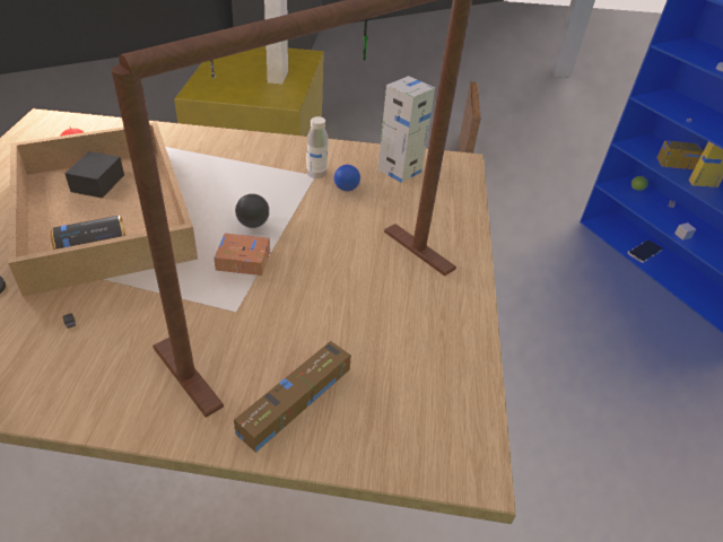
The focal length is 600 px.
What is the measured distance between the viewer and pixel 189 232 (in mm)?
1030

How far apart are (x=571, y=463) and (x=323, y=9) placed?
1.608 meters

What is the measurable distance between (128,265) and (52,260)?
122 mm

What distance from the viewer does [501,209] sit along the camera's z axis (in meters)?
2.817

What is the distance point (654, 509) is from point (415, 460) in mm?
1286

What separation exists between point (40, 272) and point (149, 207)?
43.3cm

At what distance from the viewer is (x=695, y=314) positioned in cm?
237.7

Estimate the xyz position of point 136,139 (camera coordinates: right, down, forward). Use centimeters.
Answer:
(-23.1, -13.5, 59.7)

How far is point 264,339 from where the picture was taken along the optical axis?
94.6cm

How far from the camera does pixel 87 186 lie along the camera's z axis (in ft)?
3.862

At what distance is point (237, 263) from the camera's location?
104.0 cm

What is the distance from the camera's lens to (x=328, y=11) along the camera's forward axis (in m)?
0.679

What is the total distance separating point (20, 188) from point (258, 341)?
0.601 m

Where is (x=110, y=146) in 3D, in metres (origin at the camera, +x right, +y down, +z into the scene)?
(-0.551, -0.274, 1.271)

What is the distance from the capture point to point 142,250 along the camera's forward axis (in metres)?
1.014

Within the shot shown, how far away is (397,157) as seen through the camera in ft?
4.208

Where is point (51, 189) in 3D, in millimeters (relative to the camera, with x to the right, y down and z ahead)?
(-647, -171, 1202)
